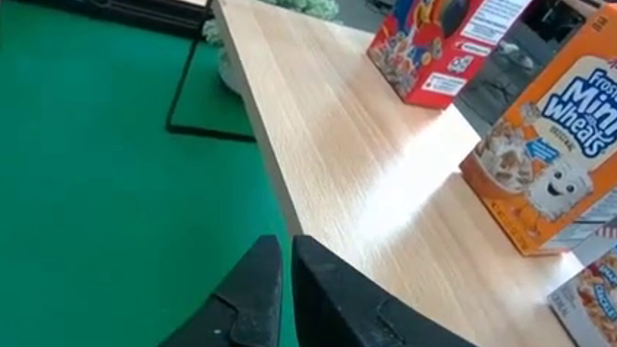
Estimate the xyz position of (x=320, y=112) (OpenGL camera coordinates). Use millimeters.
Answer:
(6, 39, -306)

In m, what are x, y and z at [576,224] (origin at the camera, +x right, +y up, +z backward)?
(0.142, -0.028, -0.273)

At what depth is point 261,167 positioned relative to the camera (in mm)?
482

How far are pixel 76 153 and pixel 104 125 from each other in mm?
49

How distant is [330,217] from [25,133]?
28.4 centimetres

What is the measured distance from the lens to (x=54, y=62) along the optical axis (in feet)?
1.48

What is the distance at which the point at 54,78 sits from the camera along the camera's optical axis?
435 millimetres

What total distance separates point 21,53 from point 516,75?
10.958 ft

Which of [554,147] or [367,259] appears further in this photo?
[554,147]

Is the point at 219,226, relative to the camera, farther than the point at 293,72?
Yes

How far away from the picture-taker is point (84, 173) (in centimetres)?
36.8

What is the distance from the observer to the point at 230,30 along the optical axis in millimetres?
335

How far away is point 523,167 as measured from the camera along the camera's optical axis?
0.951 feet

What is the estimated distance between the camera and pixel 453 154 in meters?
0.34

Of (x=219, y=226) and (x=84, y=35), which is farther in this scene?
(x=84, y=35)

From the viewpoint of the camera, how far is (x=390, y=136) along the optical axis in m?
0.32

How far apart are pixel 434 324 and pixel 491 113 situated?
336.4cm
